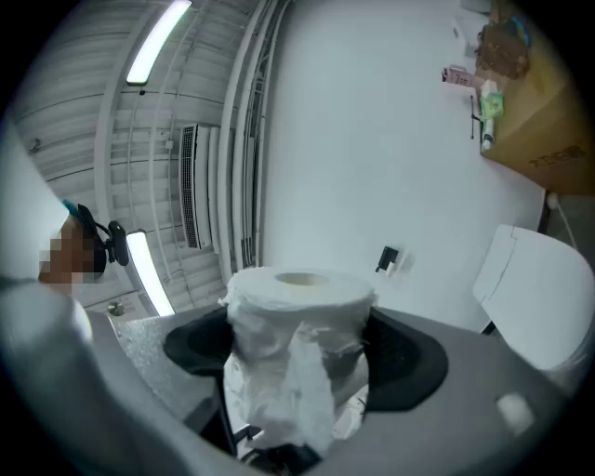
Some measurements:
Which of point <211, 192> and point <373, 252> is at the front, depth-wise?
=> Point <373, 252>, by the look of it.
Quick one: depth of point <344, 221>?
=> 116.9 centimeters.
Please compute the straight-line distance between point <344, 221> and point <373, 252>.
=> That's roughly 35.0 centimeters.
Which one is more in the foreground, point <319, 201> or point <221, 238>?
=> Point <319, 201> is nearer the lens.
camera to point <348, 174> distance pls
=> 105.7 centimeters from the camera.
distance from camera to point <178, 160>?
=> 108.6 centimeters from the camera.
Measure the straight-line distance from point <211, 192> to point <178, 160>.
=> Best guess: 50.6 centimeters.
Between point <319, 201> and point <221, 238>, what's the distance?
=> Best guess: 122.6 centimeters.
